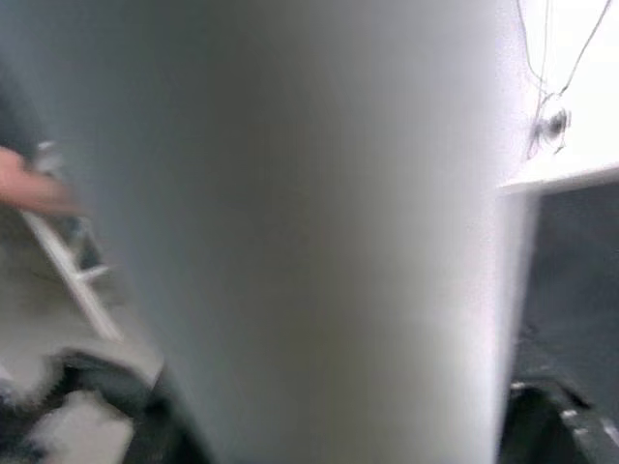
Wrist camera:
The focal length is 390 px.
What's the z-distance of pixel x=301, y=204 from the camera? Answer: Around 1.5 inches.
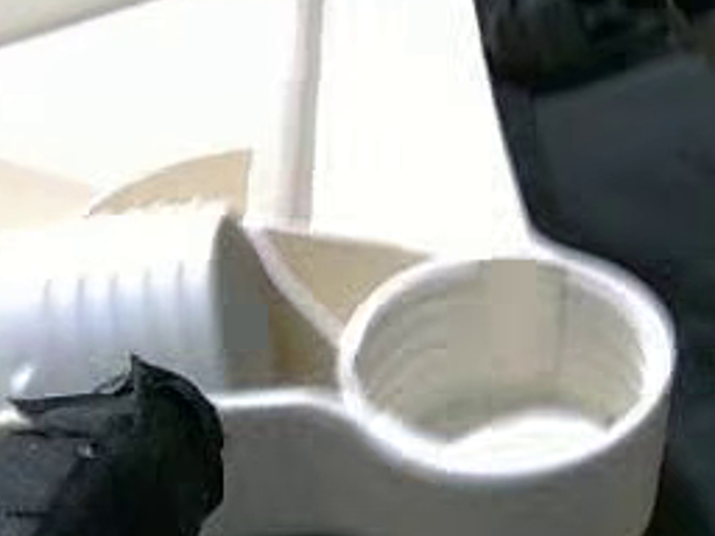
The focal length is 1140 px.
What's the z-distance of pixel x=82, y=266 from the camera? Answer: Around 8.9 inches.
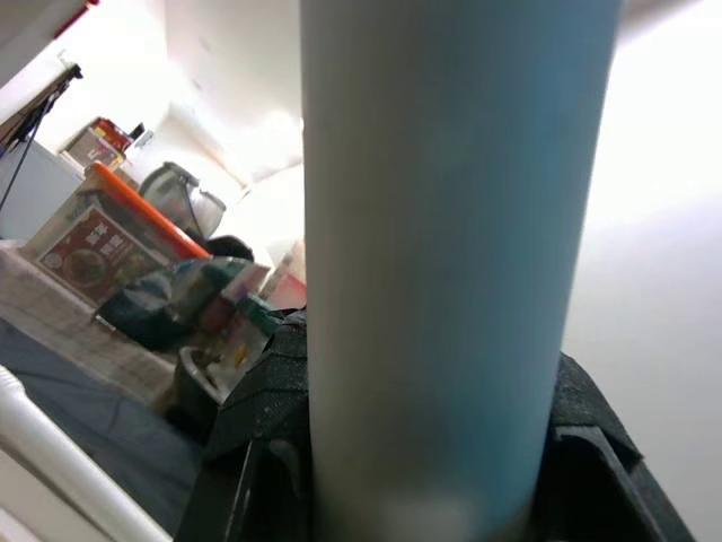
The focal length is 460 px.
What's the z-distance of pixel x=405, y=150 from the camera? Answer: Around 2.0 inches.
